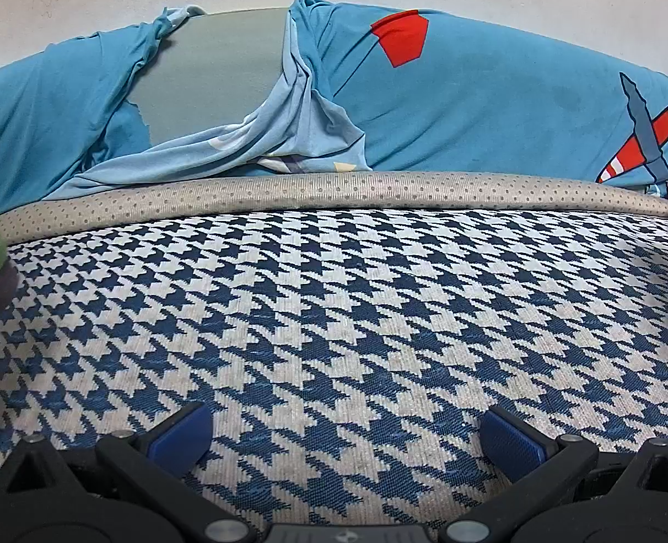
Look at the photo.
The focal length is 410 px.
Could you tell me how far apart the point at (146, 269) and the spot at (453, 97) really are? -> 0.285 m
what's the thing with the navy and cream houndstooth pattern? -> It's a woven fabric surface, like a mattress or cushion cover.
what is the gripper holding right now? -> nothing, the jaws are empty
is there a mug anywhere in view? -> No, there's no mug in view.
